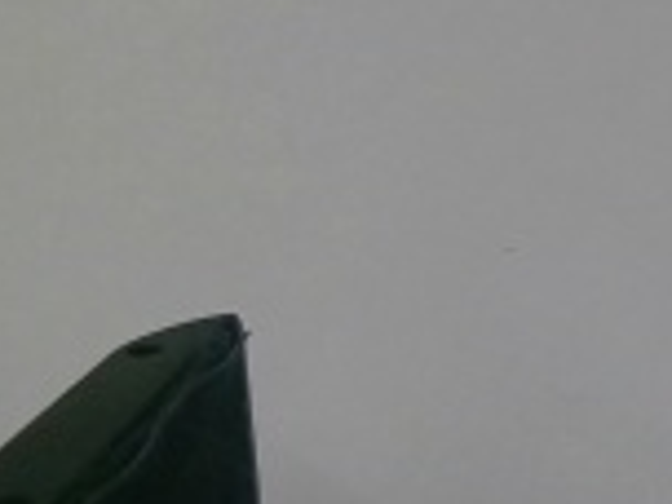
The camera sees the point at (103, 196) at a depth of 22 centimetres.
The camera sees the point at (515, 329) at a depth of 18 centimetres.
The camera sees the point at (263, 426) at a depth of 17 centimetres.
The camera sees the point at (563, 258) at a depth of 19 centimetres.
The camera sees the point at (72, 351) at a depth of 19 centimetres.
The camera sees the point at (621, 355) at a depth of 17 centimetres.
